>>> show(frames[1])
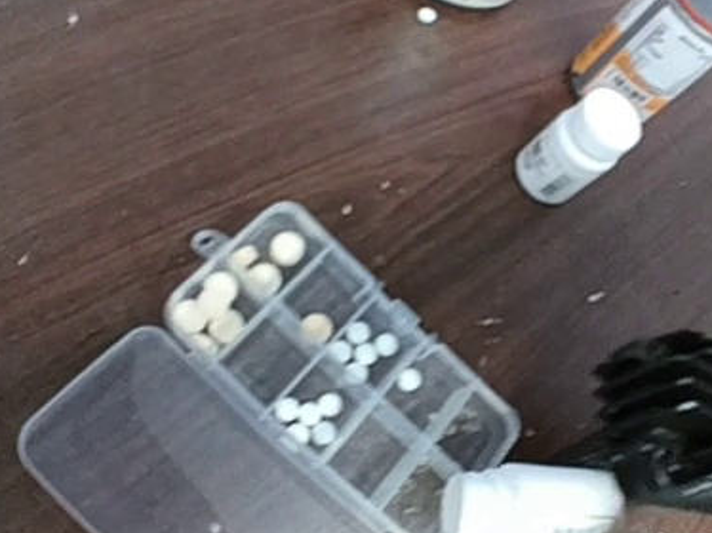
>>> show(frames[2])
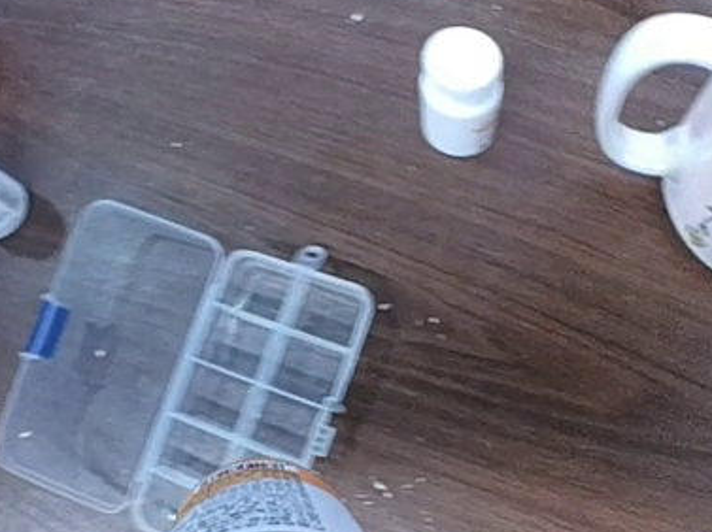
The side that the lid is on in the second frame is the left.
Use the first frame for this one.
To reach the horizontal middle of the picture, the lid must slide right.
